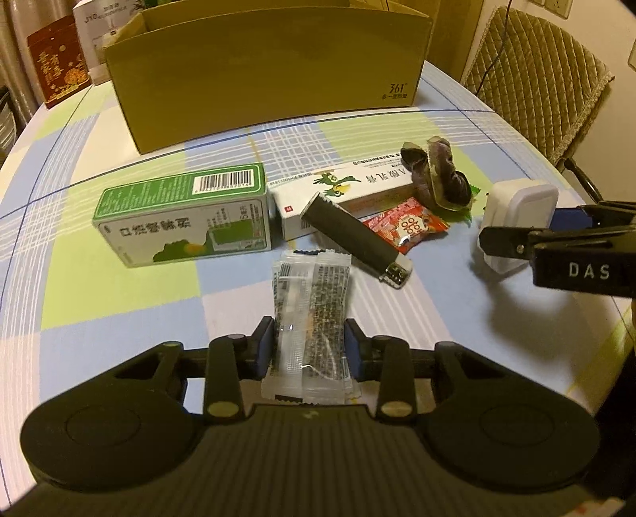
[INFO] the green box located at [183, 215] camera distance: 16.6 centimeters
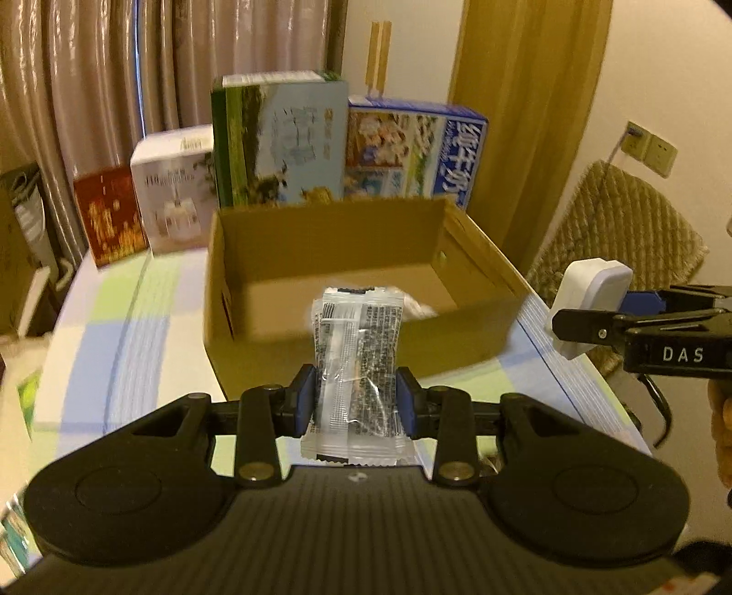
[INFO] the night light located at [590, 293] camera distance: 16.6 centimeters
